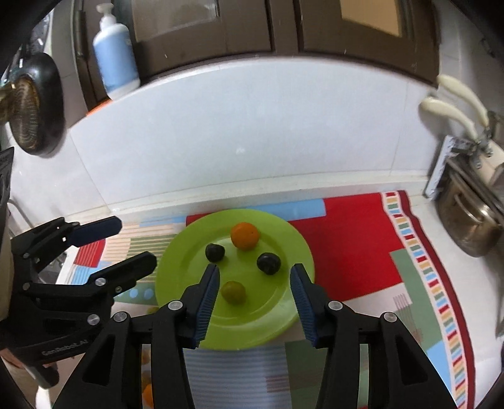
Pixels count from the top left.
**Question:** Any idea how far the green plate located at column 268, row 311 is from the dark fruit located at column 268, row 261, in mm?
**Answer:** I'd say 63 millimetres.

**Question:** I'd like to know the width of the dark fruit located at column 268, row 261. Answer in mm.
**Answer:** 31 millimetres wide.

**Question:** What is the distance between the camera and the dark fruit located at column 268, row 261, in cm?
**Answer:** About 24 centimetres.

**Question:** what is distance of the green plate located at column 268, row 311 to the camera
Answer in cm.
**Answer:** Roughly 21 centimetres.

